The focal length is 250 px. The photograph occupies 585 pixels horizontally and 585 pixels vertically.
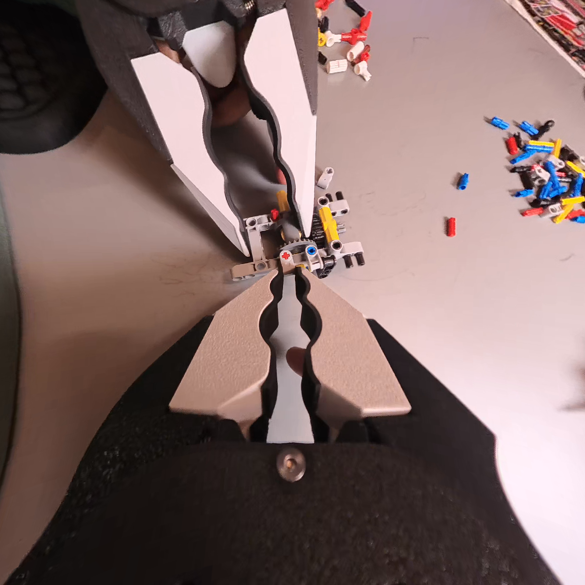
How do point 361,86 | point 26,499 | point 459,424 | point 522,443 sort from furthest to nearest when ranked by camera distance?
point 361,86
point 522,443
point 26,499
point 459,424

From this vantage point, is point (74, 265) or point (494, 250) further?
point (494, 250)

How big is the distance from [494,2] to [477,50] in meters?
0.079

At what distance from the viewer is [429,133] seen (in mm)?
214

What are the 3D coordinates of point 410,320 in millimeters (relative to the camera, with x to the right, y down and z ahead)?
(84, 20, 174)

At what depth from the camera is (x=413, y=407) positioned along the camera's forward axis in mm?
64

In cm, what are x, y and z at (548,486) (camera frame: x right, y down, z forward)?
(16.3, 12.3, 15.6)

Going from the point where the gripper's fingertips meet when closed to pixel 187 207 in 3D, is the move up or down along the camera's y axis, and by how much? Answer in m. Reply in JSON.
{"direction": "up", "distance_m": 0.048}

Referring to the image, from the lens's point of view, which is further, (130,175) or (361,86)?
(361,86)

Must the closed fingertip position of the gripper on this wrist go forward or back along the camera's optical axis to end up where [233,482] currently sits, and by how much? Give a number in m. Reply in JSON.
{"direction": "back", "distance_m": 0.106}

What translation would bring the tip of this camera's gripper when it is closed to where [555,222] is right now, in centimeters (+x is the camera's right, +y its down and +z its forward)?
(21.9, -4.4, 5.2)

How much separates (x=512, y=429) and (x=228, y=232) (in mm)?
225

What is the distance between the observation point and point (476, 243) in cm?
19.3

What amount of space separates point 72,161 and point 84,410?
17.1 cm

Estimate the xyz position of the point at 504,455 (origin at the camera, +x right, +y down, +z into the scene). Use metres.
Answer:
(0.136, 0.105, 0.158)

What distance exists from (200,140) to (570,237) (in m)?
0.288

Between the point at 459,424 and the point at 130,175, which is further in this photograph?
the point at 130,175

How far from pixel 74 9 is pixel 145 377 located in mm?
281

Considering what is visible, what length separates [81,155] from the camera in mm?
179

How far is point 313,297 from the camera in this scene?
10.6 centimetres

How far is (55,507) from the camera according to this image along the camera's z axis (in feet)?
0.430

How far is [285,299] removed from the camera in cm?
17.0

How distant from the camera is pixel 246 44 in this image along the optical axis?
109 millimetres

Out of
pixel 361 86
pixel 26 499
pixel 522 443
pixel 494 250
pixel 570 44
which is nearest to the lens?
pixel 26 499

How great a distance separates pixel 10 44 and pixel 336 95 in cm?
23.9

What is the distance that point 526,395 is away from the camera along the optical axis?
16.9cm

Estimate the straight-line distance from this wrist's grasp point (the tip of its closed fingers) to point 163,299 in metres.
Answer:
0.087
